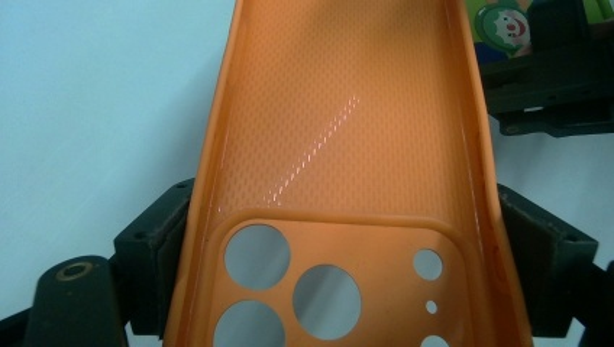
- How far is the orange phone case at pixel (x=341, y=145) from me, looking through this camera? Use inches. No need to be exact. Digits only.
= 4
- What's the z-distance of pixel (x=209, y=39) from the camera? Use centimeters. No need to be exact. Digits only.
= 20
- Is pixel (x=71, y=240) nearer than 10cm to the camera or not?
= No.
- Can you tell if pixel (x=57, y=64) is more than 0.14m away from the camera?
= Yes.
